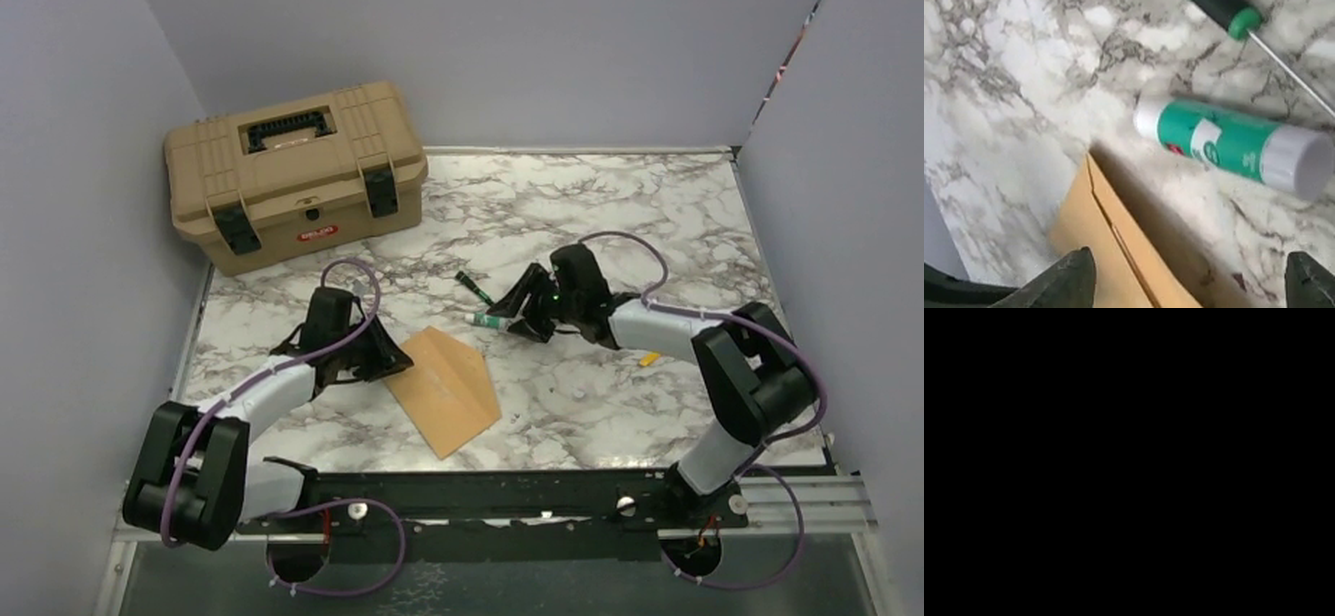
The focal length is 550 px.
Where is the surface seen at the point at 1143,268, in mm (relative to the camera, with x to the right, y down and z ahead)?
(7, 58, 278)

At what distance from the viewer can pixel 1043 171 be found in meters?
0.347

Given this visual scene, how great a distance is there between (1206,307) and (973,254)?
0.416 meters

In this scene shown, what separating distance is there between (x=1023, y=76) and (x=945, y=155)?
0.248 m

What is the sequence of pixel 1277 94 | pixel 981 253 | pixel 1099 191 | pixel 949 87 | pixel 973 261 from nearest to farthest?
pixel 1277 94 → pixel 1099 191 → pixel 949 87 → pixel 981 253 → pixel 973 261

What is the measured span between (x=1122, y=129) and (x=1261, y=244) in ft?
0.281

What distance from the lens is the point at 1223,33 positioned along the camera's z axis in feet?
0.575

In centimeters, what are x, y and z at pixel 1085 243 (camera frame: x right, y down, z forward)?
(-2.5, 5.3, 32.8)

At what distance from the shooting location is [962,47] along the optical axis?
1.255ft

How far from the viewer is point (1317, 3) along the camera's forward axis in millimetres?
142

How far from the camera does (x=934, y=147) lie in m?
0.562

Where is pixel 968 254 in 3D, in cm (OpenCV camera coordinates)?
(-17.8, 11.3, 63.7)

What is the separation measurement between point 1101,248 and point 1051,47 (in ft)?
0.368

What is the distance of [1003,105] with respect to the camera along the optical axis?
36.1cm

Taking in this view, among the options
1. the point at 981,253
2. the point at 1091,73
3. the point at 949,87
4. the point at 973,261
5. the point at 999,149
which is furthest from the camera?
the point at 973,261

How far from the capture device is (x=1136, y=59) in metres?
0.221

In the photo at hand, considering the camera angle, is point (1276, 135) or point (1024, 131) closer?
point (1276, 135)

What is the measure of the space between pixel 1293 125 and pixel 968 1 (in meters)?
0.241

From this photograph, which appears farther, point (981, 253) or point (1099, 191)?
point (981, 253)

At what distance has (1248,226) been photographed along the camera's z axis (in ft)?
0.655

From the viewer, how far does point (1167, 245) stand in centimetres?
25.7

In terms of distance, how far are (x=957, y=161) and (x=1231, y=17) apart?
401 mm

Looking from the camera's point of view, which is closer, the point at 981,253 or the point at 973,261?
the point at 981,253
